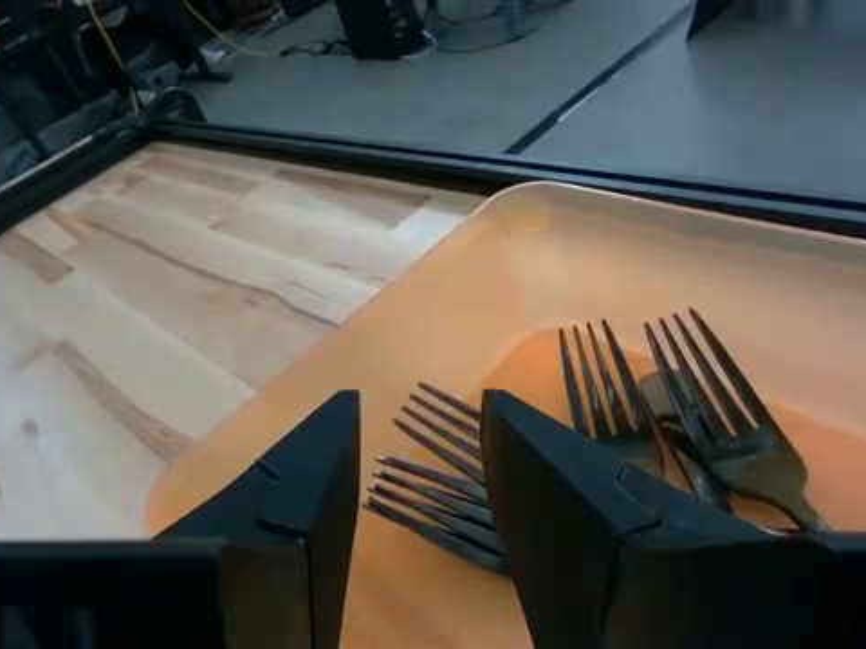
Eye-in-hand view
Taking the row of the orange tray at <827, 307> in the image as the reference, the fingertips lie below it.
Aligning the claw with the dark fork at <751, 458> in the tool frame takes 10.4 centimeters right and 4.7 centimeters down.
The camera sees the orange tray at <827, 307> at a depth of 17.3 centimeters.
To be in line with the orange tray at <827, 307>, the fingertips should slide 12.3 centimeters right.
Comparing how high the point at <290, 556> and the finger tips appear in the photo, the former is lower.
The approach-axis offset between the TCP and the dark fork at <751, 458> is 5.8 centimeters.
